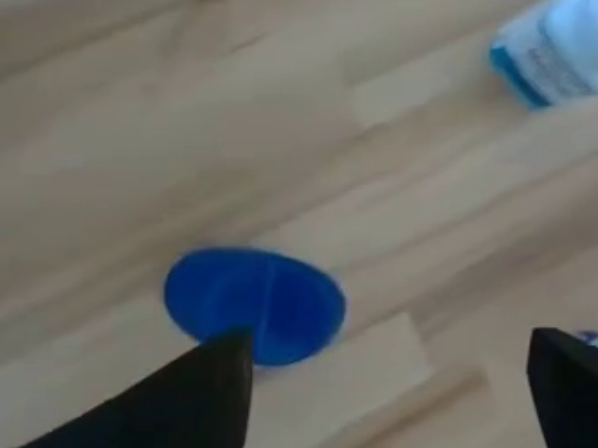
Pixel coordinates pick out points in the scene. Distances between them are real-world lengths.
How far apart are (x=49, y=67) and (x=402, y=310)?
208 millimetres

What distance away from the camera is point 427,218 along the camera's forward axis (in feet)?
1.027

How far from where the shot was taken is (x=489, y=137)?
0.319 meters

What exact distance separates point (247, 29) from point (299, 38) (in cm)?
2.6

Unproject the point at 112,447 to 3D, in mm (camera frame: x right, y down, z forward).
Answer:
(-19, 24, 61)

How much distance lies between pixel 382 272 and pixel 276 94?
0.350ft

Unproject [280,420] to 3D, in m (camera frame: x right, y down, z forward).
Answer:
(-0.009, 0.102, 0.300)

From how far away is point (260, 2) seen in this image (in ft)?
0.956

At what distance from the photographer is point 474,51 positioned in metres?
0.315

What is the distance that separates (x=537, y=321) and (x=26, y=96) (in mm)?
290

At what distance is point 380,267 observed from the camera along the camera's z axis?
308 mm

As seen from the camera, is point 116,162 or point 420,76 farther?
point 420,76

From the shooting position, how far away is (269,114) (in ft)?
0.965

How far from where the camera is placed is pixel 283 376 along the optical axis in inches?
11.81

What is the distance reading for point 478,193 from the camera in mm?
318

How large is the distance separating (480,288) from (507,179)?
6.4cm

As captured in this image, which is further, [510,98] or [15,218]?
[510,98]

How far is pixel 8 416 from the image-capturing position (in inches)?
10.79

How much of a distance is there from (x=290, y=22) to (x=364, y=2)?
4.0cm

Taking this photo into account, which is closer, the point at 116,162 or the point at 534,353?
the point at 534,353

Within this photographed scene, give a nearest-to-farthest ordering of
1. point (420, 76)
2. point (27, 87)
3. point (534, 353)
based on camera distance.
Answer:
1. point (534, 353)
2. point (27, 87)
3. point (420, 76)

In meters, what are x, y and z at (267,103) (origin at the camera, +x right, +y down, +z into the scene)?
(-0.015, -0.059, 0.294)

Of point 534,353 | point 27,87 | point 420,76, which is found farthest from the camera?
point 420,76
